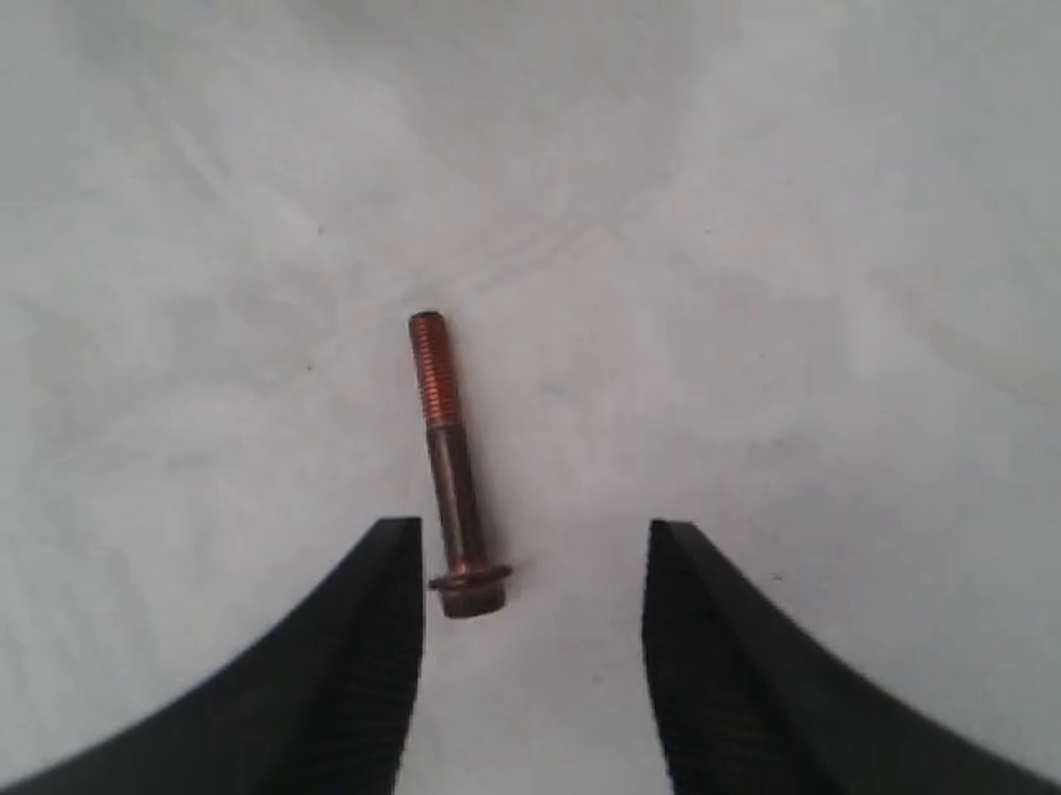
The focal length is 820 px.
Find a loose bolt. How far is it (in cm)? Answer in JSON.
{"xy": [451, 462], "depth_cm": 18.9}
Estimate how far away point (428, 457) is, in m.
0.198
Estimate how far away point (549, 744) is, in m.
0.194
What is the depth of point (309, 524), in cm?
19.6
